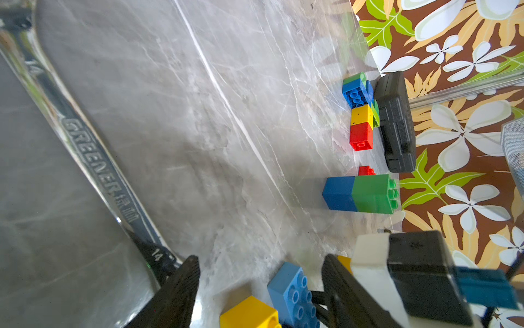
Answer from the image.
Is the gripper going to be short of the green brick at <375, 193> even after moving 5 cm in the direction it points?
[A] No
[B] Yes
B
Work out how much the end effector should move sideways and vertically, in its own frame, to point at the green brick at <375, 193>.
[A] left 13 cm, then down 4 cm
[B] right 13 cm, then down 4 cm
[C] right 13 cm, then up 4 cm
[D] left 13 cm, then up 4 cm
B
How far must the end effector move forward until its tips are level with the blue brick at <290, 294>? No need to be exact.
3 cm.
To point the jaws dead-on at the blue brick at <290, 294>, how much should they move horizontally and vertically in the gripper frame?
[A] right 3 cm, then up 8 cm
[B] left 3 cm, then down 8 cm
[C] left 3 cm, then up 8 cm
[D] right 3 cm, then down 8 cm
D
